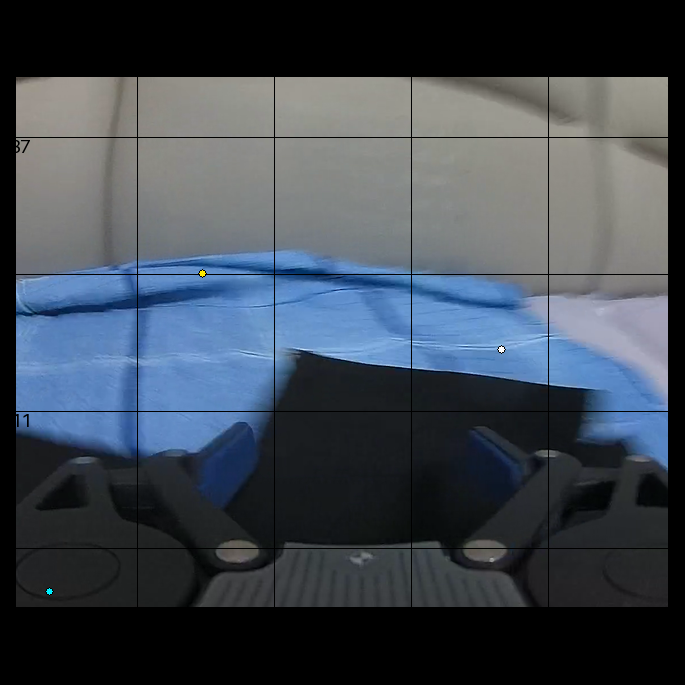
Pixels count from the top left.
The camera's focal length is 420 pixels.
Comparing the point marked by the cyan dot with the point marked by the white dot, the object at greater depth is the point marked by the white dot.
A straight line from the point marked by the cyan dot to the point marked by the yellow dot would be 343 mm long.
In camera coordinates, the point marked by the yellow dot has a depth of 362 mm.
